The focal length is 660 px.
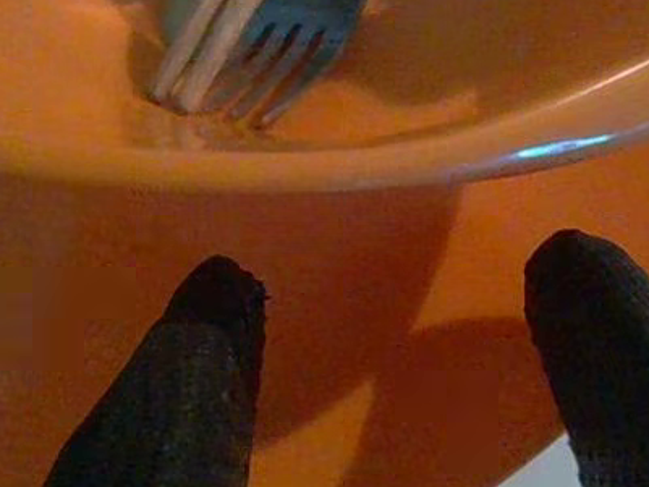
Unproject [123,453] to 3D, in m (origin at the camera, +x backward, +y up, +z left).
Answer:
(-0.064, -0.021, 0.019)

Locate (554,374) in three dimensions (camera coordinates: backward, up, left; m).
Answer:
(-0.090, -0.018, -0.032)

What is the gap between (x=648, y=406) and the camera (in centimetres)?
6.8

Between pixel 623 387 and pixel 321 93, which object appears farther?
pixel 321 93

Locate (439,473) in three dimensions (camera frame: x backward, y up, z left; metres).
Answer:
(-0.098, -0.035, -0.017)

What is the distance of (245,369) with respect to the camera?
83 mm

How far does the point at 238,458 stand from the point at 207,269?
2.8 cm

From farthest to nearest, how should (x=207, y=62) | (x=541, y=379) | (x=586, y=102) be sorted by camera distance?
(x=207, y=62) → (x=541, y=379) → (x=586, y=102)

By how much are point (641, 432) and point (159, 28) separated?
0.397ft

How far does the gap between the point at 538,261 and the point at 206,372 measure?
5.1cm

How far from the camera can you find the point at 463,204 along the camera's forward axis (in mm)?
126

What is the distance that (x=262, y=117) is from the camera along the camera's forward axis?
136mm

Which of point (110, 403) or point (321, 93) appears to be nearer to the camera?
point (110, 403)

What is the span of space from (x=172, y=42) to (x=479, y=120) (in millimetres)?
96

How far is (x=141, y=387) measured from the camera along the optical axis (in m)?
0.07

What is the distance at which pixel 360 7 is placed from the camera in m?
0.14

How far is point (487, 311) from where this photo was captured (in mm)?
112

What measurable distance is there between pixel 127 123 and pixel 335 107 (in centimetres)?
4.1

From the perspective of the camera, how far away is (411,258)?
12.6 cm

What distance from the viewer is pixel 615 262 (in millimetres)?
83

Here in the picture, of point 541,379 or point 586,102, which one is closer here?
point 586,102

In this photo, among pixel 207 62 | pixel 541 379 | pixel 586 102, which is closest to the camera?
pixel 586 102

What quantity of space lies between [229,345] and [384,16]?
0.09 meters
